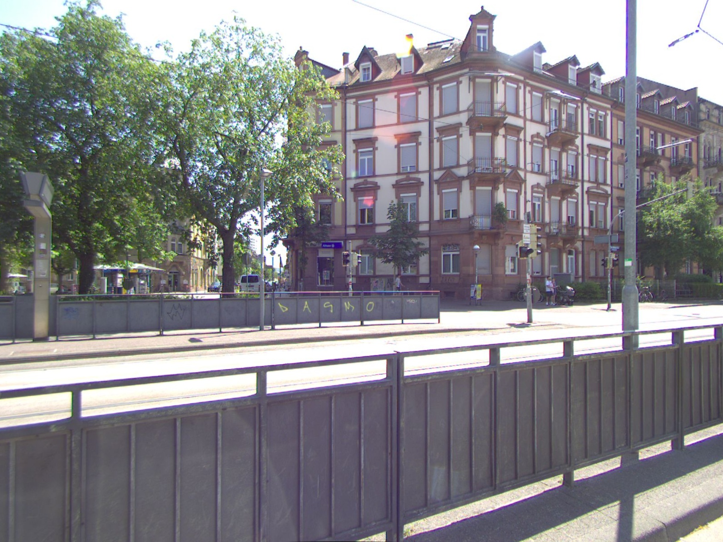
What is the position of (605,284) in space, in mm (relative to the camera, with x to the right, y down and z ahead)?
(14681, 797, 27396)

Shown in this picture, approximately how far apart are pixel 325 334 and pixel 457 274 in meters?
21.8

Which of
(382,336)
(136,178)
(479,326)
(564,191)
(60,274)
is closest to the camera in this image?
(382,336)

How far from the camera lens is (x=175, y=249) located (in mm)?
63424

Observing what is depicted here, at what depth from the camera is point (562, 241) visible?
35.0 m

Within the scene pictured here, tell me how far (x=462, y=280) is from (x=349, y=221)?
382 inches

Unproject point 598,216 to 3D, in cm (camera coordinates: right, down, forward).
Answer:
(1956, -436, 3764)

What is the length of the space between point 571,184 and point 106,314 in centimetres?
3335

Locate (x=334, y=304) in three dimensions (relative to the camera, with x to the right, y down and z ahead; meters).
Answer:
(-0.81, 0.97, 13.15)

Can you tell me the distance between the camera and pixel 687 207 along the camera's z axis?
112 feet

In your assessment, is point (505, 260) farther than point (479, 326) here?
Yes

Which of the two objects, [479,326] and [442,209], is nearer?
[479,326]

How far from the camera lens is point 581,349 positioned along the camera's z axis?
9.44 metres

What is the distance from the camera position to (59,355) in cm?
791

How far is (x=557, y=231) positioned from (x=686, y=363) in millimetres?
31538

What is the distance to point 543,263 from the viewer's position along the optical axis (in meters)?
33.9

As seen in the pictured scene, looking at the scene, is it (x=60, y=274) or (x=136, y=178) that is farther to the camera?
(x=60, y=274)

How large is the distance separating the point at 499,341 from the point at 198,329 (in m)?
7.39

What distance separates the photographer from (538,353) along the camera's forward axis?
895 centimetres

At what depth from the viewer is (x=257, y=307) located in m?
11.8

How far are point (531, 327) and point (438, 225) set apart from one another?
62.0 feet

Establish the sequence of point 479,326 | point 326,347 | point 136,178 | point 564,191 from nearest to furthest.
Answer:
point 326,347 < point 479,326 < point 136,178 < point 564,191

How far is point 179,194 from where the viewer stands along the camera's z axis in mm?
18369
